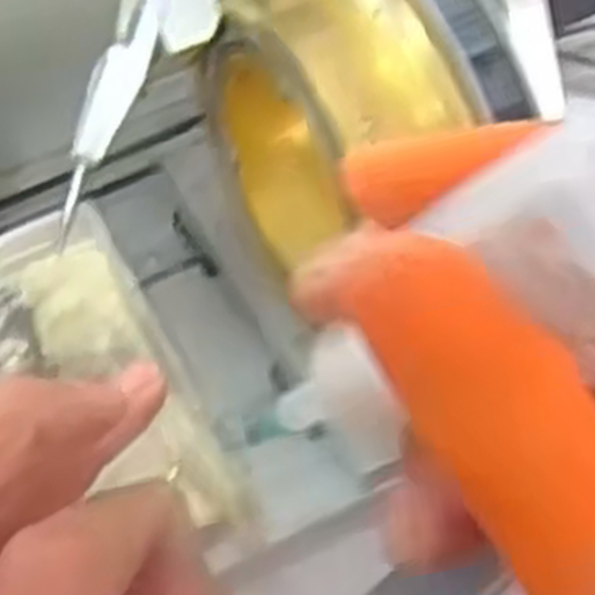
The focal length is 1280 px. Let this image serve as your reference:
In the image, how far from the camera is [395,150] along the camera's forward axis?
20.0cm

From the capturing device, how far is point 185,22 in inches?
11.96

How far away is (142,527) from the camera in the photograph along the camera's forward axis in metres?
0.25

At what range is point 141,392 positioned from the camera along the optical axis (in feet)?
0.93

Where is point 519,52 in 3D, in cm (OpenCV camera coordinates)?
(4.8, -5.3, 28.0)

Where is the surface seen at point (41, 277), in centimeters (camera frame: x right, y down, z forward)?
(-8.7, -0.7, 43.2)

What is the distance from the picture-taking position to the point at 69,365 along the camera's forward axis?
1.438 feet

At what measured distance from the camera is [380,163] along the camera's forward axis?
0.654ft

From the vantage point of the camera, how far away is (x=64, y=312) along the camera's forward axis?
0.44 m

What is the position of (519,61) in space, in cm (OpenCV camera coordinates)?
(4.8, -5.1, 27.9)

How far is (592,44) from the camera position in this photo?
532mm

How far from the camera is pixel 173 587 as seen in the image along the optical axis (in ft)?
0.86
